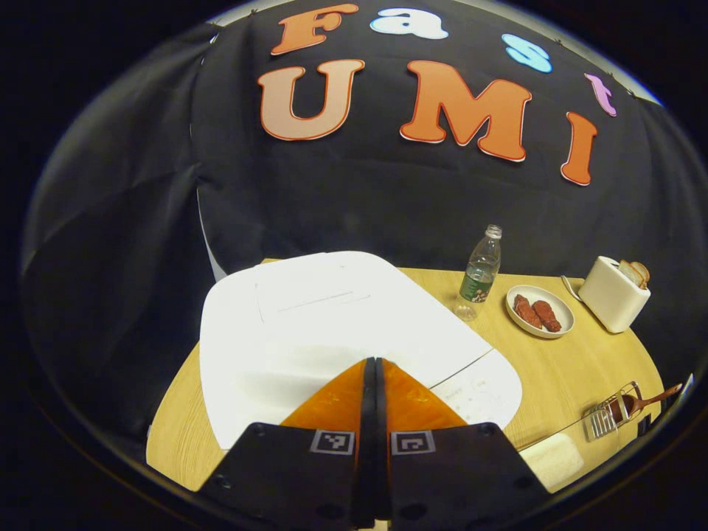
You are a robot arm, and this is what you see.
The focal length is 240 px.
how far away is the surface at x=543, y=317 from the camera in this shot
43.2 cm.
Measure how much further back the white rice cooker located at x=327, y=325 is relative to the surface at x=328, y=425.
13.7 cm.
How far apart, point to point, are the white rice cooker located at x=327, y=325 and the surface at x=345, y=319?
1.8 cm.
Tell me the distance from the viewpoint to the surface at x=488, y=140.
44.7 cm.
